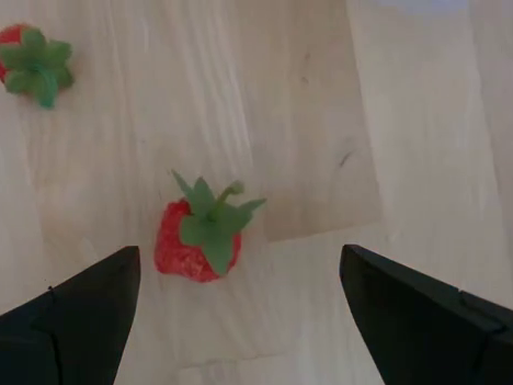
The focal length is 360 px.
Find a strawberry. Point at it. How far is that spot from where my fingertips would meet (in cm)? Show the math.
Where the fingertips would meet: at (239, 259), depth ≈ 10.9 cm
Strawberry: at (30, 58), depth ≈ 13.4 cm
Forward = object depth − fingertip depth = 13.4 − 10.9 = 2.5 cm
Right of the fingertips ≈ -7.7 cm
Down from the fingertips ≈ -7.2 cm
Distance = √(forward² + right² + down²) = √(2.5² + (-7.7)² + (-7.2)²) = 10.8 cm
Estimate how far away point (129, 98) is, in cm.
14.6
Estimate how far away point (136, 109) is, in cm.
14.6
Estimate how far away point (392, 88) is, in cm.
14.1
